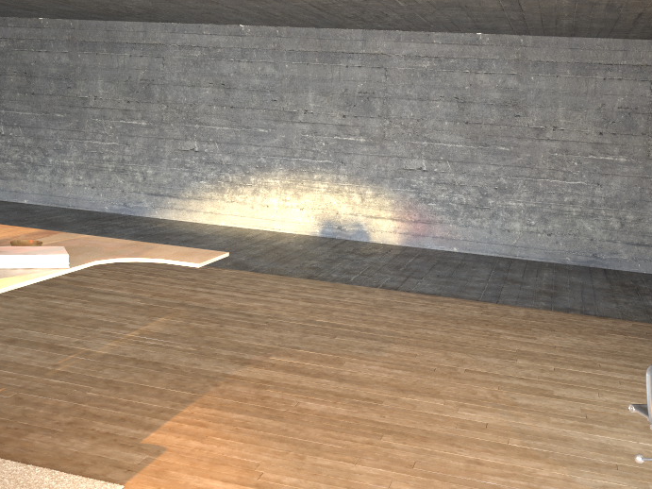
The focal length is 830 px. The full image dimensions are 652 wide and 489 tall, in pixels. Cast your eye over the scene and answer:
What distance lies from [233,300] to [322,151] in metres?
4.24

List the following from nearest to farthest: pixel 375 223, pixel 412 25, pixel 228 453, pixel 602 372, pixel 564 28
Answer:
pixel 228 453 < pixel 602 372 < pixel 564 28 < pixel 412 25 < pixel 375 223

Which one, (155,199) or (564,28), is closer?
(564,28)

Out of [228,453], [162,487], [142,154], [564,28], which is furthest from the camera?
[142,154]

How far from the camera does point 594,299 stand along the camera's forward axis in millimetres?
7886

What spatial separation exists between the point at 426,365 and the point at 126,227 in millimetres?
5899

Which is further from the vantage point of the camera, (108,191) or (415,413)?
(108,191)

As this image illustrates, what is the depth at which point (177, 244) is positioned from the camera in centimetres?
922

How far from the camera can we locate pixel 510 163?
9751mm

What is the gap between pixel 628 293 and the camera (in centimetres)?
831

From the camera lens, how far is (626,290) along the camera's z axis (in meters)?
8.45

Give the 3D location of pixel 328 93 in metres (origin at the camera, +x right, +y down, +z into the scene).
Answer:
(0.04, -1.87, 10.22)

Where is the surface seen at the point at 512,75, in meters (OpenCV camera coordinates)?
(2.18, -1.96, 9.60)

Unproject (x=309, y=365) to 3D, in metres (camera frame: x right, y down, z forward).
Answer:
(-0.10, 0.70, 5.01)

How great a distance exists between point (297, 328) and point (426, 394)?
4.48ft

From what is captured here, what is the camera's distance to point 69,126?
11.3 meters

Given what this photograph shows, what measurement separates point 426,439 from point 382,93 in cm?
659

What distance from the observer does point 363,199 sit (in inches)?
405

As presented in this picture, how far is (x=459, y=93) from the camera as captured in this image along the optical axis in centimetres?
979

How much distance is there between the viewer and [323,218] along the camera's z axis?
1046cm

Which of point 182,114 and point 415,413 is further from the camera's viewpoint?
point 182,114

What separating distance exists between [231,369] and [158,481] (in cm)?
146

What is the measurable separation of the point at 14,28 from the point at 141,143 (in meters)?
2.54
